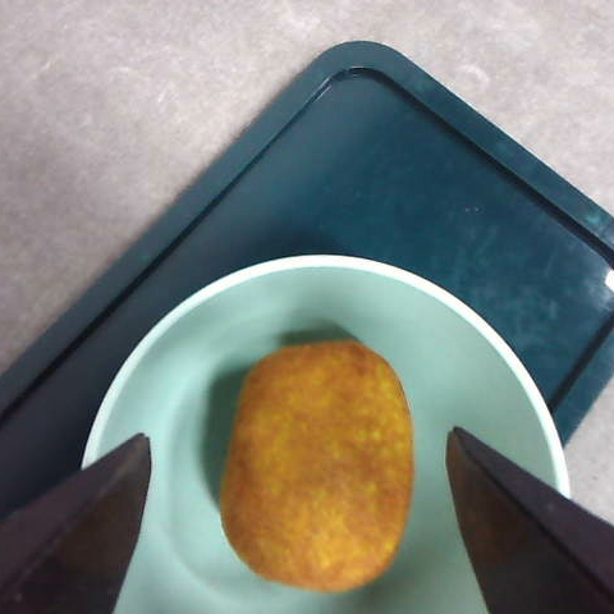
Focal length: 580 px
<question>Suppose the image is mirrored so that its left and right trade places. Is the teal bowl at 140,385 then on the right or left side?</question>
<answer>right</answer>
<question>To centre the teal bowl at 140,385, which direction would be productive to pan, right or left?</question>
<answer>left</answer>
